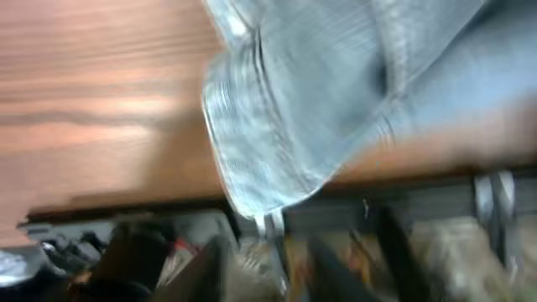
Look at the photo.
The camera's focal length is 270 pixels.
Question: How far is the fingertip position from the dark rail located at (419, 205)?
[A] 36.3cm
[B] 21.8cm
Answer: [B] 21.8cm

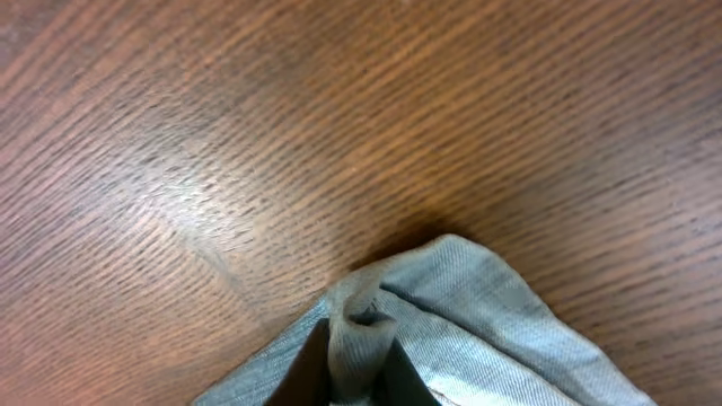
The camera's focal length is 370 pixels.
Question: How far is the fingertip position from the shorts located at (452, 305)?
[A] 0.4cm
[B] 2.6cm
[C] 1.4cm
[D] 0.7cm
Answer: [B] 2.6cm

